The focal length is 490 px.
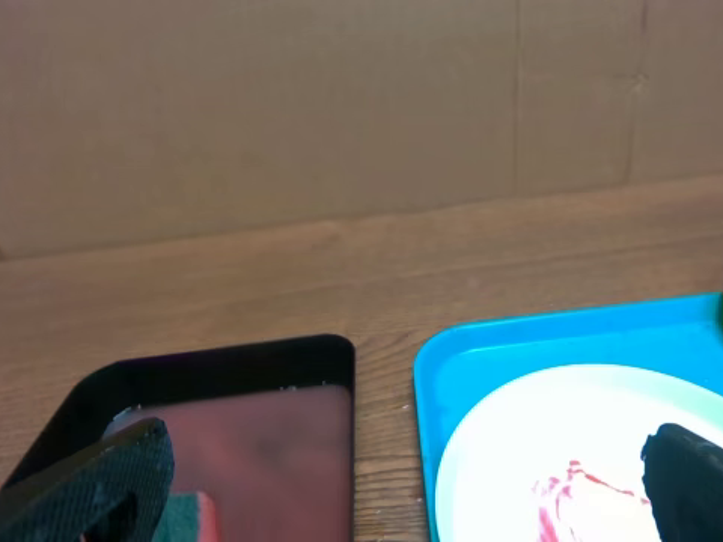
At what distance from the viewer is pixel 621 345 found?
34.0cm

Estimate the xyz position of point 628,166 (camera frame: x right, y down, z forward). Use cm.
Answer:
(33.7, -13.2, 58.5)

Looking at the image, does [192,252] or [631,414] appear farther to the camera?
[192,252]

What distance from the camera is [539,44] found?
518 millimetres

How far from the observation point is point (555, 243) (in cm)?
48.7

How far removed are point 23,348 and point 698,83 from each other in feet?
2.493

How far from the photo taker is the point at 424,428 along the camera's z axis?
29.5cm

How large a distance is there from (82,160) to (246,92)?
0.211 metres

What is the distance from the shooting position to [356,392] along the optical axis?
331mm

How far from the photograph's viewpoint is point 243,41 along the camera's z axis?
52.5 centimetres

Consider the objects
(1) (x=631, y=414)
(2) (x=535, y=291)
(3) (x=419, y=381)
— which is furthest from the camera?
(2) (x=535, y=291)

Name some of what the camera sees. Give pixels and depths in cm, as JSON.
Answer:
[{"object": "light-blue-rimmed plate", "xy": [589, 450], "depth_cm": 26.9}]

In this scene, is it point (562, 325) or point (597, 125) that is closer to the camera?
point (562, 325)

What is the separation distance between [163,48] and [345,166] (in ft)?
0.735

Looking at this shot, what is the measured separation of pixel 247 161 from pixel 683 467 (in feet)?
1.879

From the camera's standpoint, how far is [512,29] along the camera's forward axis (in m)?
0.511

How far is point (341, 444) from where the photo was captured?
12.11 inches

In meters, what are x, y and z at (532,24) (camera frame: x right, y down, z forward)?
(0.184, -0.265, 0.508)
